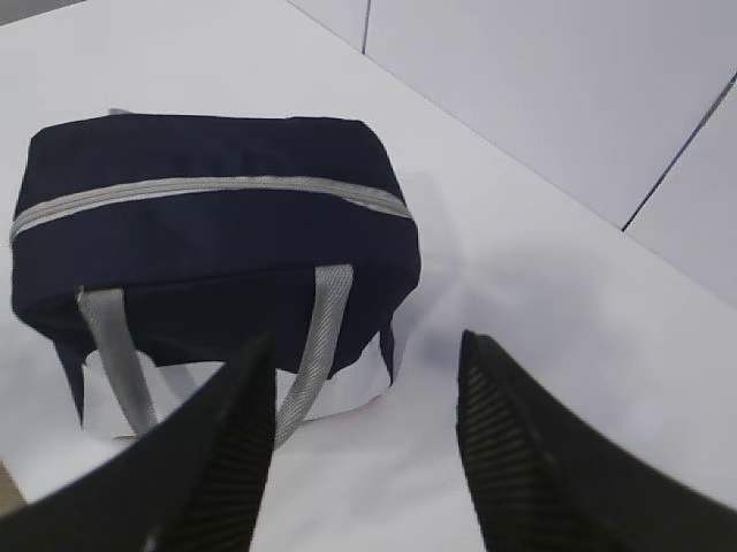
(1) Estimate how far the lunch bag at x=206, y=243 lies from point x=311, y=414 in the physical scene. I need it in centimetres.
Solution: My estimate is 20.3 centimetres.
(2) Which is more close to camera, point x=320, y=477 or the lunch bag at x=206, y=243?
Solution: The closer one is the lunch bag at x=206, y=243.
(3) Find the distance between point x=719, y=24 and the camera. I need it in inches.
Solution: Maybe 17.9 inches.
